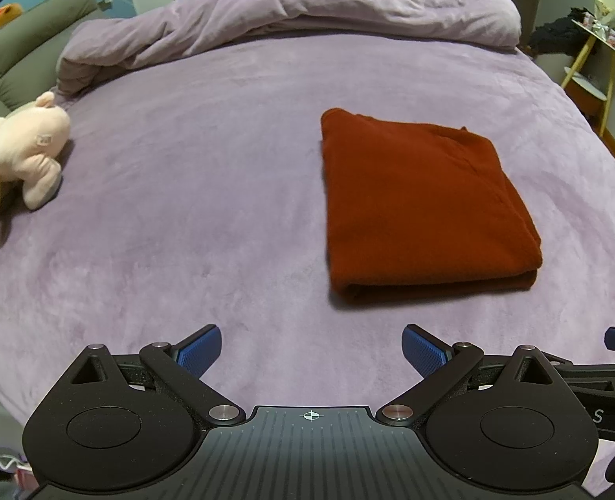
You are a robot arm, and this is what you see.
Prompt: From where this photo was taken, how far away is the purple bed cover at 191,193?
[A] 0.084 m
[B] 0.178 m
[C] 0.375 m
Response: C

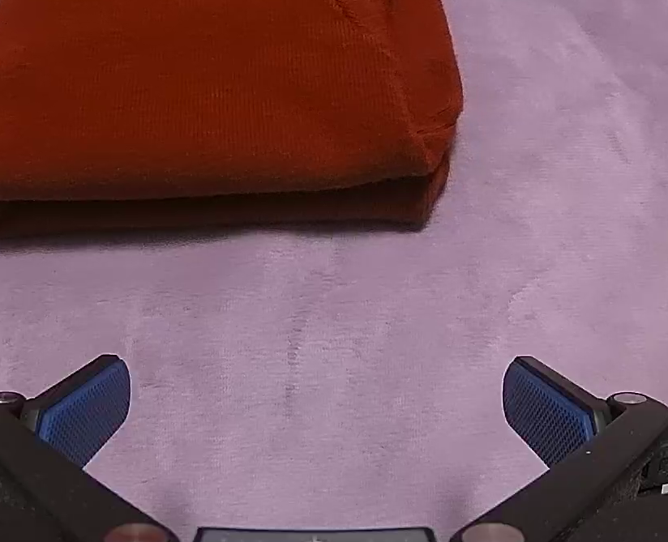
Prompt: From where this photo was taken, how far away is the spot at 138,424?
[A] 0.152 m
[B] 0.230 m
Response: B

